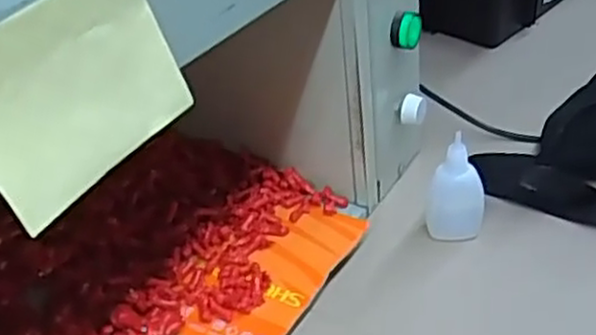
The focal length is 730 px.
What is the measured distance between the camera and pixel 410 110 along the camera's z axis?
0.608 metres

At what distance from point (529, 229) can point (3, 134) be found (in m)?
0.424

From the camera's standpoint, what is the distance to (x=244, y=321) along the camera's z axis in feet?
1.653

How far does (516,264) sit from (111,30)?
373 mm

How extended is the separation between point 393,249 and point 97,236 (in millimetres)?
225

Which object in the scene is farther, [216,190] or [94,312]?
[216,190]

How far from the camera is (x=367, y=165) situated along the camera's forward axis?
0.599m

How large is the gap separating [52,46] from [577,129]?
441 mm

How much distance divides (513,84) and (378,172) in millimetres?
337

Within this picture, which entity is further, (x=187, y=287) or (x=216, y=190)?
(x=216, y=190)

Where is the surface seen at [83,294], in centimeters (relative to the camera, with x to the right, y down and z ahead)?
(-14.5, 8.8, 52.1)

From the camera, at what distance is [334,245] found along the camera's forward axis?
554mm

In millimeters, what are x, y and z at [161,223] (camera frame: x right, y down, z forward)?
(-102, 43, 569)

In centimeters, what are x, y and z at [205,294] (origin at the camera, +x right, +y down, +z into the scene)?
(-6.3, 8.9, 52.0)

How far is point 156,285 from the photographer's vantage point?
535mm

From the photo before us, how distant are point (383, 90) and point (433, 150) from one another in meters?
0.096

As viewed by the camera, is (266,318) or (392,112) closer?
(266,318)

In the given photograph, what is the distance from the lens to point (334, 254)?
0.546 metres

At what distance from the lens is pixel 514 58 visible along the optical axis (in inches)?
35.16

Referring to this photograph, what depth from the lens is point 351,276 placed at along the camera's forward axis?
1.759 feet

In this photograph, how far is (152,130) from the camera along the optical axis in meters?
0.344
